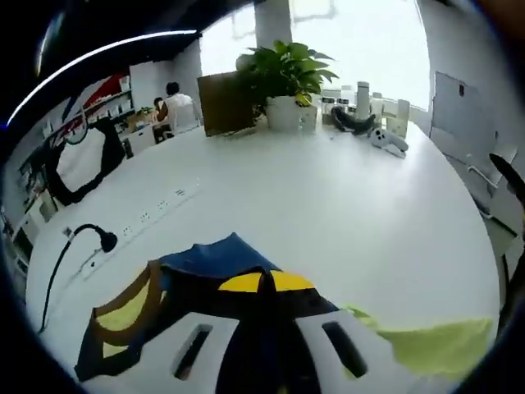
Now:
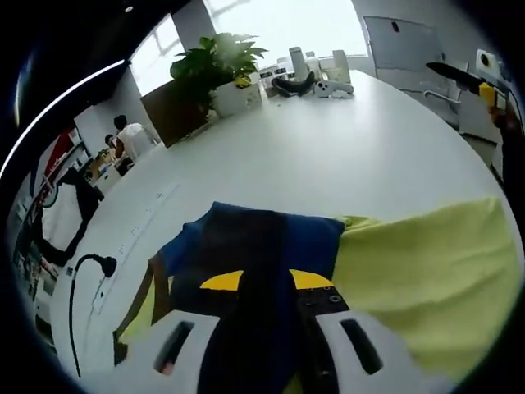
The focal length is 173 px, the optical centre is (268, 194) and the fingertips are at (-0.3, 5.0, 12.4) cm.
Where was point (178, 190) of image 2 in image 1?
[200, 195]
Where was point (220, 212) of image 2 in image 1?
[233, 246]
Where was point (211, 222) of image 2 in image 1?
[220, 252]
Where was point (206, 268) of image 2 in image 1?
[203, 296]
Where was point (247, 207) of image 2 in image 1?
[260, 251]
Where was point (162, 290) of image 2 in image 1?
[153, 299]
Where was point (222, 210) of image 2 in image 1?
[236, 245]
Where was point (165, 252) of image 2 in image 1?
[166, 262]
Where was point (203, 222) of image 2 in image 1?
[213, 249]
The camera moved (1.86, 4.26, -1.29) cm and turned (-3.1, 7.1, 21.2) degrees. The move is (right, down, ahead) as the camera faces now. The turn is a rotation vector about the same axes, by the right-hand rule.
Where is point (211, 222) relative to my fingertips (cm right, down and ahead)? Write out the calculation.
In image 1: (220, 252)
Lens distortion: too large to triangulate
Estimated depth ≈ 18.2 cm
Right of the camera ≈ -6.3 cm
Down from the camera ≈ 3.0 cm
Offset = (right, down, depth) - fingertips = (-6.3, 3.0, 18.2) - (-0.3, 5.0, 12.4) = (-6.0, -2.0, 5.8) cm
Between the fingers? no
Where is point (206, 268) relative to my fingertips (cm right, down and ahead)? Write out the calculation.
In image 1: (203, 296)
Lens distortion: too large to triangulate
Estimated depth ≈ 13.5 cm
Right of the camera ≈ -5.5 cm
Down from the camera ≈ 6.4 cm
Offset = (right, down, depth) - fingertips = (-5.5, 6.4, 13.5) - (-0.3, 5.0, 12.4) = (-5.2, 1.4, 1.1) cm
Between the fingers? no
